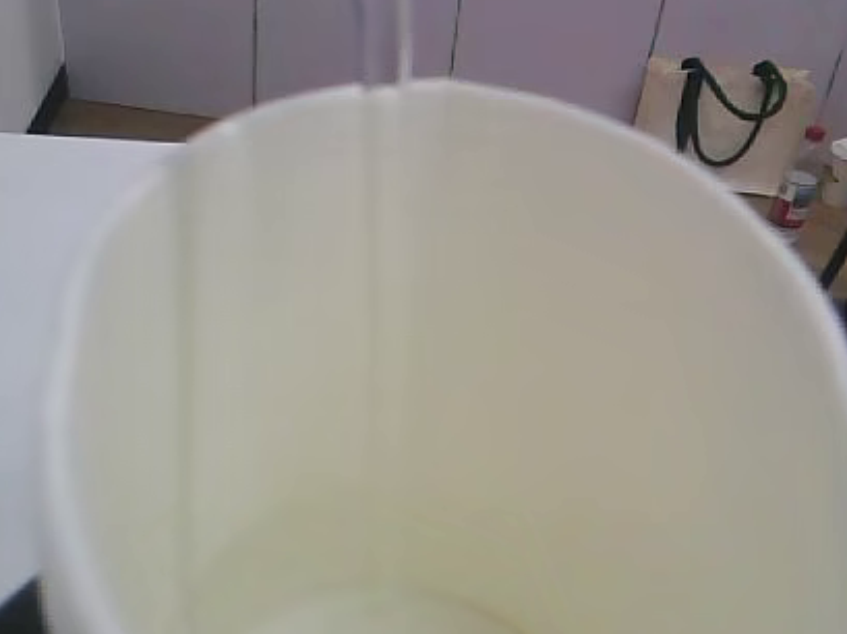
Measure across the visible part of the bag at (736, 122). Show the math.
True span: about 36.9 cm
Endpoints: (640, 100), (801, 137)
Apparent span = sqrt((801 - 640)^2 + (137 - 100)^2) = 165 px
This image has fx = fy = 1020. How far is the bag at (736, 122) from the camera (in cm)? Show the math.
Depth = focal length * true span / apparent span = 1020 * 36.9 / 165 = 228.1 cm
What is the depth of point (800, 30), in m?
2.111
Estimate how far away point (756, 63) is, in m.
2.140
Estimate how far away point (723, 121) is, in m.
2.184
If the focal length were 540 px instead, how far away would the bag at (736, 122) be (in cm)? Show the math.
Depth = focal length * true span / apparent span = 540 * 36.9 / 165 = 120.8 cm
